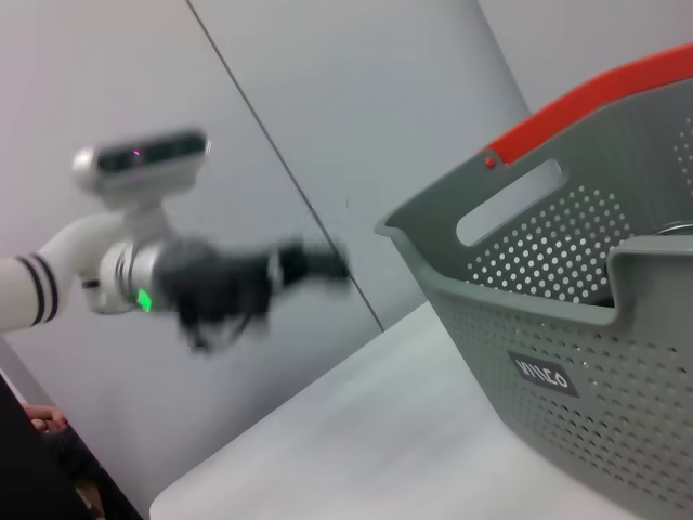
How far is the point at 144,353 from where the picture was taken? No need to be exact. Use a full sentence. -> In this image, the depth of the point at 144,353 is roughly 834 mm.
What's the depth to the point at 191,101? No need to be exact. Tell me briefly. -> The depth of the point at 191,101 is 814 mm.
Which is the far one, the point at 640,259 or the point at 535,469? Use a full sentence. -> Checking the point at 640,259 against the point at 535,469, the farther from the camera turns out to be the point at 535,469.
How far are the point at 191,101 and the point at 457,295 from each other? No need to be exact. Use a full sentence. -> distance from the point at 191,101 to the point at 457,295 is roughly 545 mm
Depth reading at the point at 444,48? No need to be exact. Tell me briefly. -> The depth of the point at 444,48 is 901 mm.
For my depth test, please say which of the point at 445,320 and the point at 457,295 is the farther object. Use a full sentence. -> Comparing the point at 457,295 and the point at 445,320, the more distant object is the point at 445,320.
